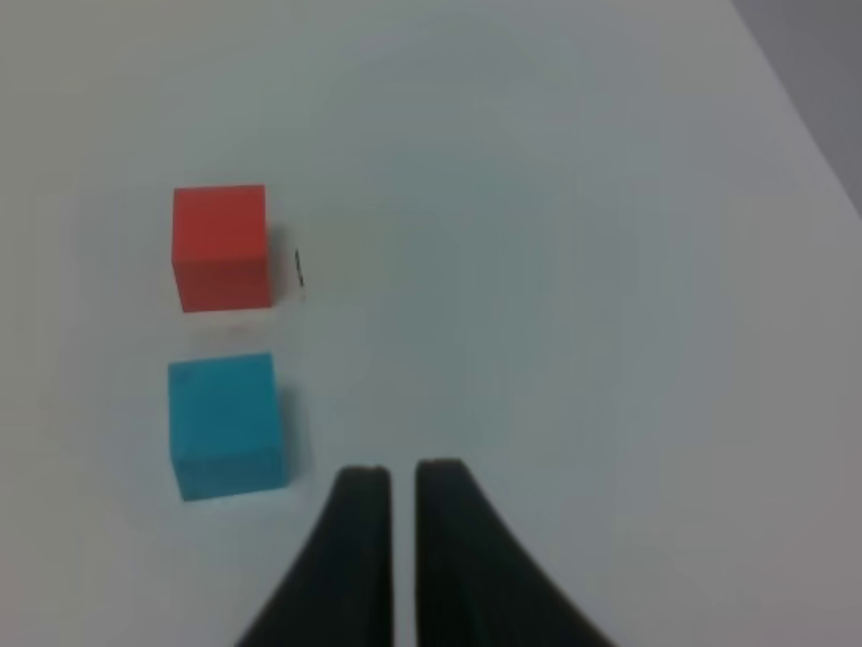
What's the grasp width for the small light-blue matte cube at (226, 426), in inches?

1.6 inches

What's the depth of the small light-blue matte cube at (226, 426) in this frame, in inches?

13.6 inches

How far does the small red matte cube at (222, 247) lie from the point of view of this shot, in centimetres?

39.1 centimetres

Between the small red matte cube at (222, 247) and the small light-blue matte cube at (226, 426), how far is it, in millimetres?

81 millimetres

